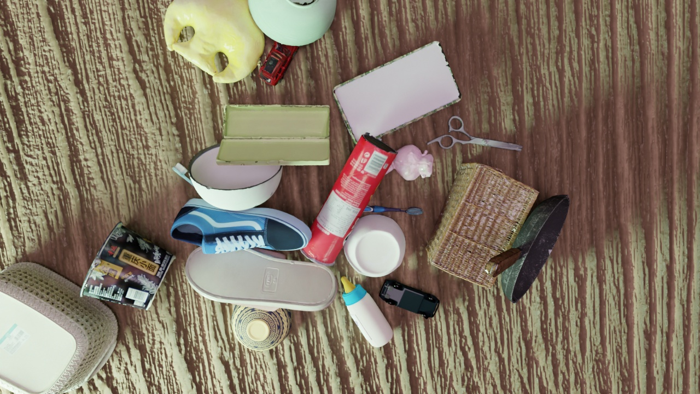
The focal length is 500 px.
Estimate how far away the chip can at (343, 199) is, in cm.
86.3
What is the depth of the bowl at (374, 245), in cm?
90.3
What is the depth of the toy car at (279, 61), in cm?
86.8
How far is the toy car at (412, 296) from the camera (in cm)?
93.5
